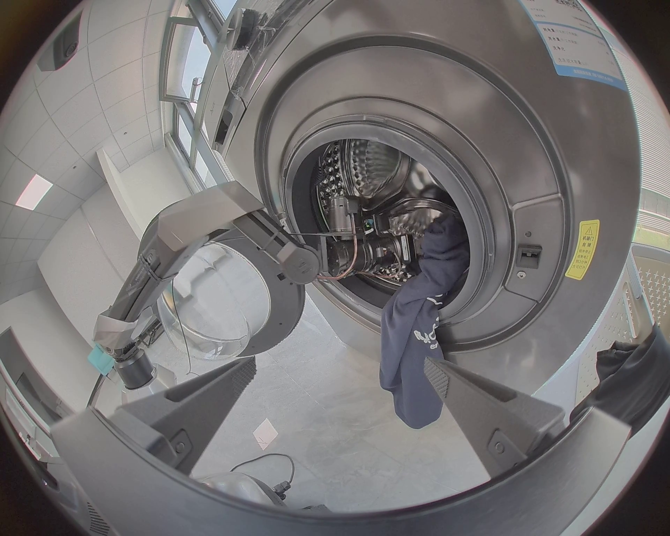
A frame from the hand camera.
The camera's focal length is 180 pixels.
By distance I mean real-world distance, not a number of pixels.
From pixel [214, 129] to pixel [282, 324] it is 47.3 cm.
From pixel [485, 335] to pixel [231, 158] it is 54.1 cm.
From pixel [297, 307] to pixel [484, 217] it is 40.6 cm.
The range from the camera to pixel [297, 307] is 43.7 cm.
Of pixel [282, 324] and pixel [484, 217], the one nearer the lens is pixel [484, 217].
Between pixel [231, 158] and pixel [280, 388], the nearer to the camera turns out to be pixel [231, 158].
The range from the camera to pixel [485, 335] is 19.1 cm.
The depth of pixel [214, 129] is 26.0 cm.
